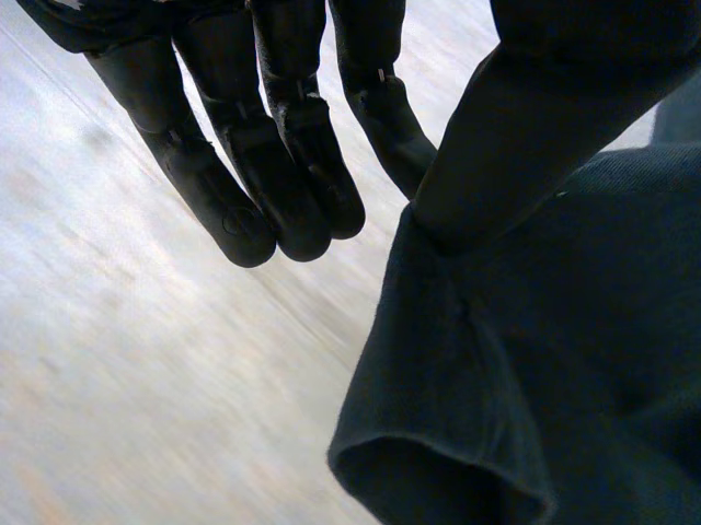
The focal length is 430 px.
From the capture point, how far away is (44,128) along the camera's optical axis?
1.893 ft

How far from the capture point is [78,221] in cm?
55.4

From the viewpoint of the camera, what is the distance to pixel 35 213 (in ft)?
1.810

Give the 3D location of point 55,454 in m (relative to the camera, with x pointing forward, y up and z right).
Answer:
(0.483, -0.214, -0.336)

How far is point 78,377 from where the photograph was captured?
511 mm

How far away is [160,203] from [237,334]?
0.200 meters

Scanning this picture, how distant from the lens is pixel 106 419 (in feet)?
1.653

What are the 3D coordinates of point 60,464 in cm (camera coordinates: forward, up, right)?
(48.0, -22.4, -32.8)

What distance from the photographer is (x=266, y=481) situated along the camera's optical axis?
51.3 centimetres

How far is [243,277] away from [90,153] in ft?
0.882

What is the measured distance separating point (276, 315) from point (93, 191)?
11.55 inches

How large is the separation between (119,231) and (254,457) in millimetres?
336

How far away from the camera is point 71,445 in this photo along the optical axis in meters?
0.488

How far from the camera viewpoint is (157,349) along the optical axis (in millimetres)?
539

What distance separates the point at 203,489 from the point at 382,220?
399 millimetres

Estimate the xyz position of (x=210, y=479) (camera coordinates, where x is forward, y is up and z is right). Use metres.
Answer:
(0.508, -0.255, -0.167)

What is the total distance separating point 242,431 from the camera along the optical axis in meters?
0.527

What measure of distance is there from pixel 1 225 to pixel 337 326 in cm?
44.9
